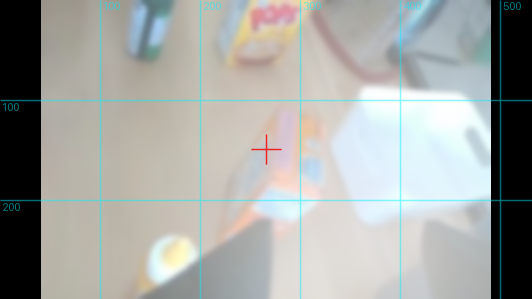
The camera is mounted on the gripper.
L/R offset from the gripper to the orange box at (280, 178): left 0.034 m
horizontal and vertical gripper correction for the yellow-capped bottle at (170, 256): left 0.093 m, then down 0.069 m
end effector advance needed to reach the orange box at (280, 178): 0.148 m
